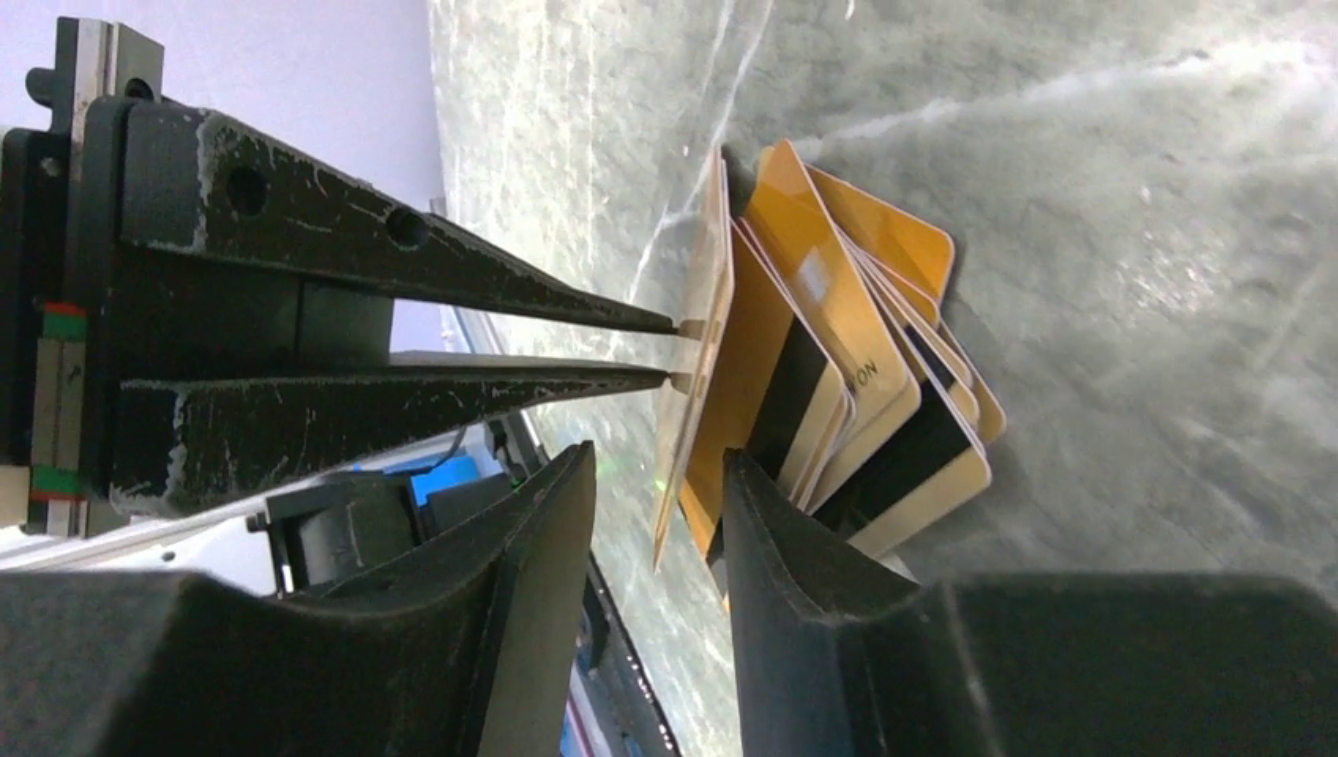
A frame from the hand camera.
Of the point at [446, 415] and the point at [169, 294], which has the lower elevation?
It's the point at [446, 415].

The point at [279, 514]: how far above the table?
It's 14.2 centimetres up.

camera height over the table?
The camera is at 8.6 centimetres.

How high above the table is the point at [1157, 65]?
It's 0.0 centimetres up.

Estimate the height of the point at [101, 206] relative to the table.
It's 11.5 centimetres up.

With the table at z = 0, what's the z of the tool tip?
I'd estimate 3.4 centimetres.

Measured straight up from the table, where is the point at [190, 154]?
Its height is 10.2 centimetres.

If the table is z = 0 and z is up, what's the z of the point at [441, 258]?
It's 6.7 centimetres up.

